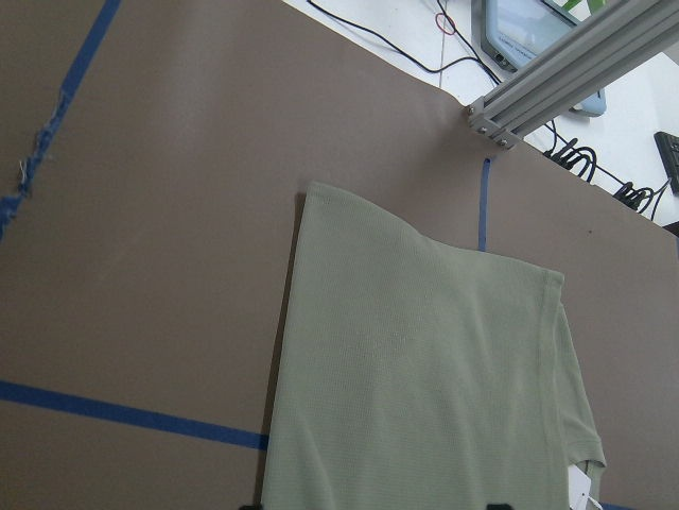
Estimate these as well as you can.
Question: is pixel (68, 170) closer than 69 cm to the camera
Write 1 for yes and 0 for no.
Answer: 1

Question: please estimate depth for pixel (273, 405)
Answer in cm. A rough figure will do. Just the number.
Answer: 35

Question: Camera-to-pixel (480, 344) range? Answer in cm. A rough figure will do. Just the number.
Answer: 47

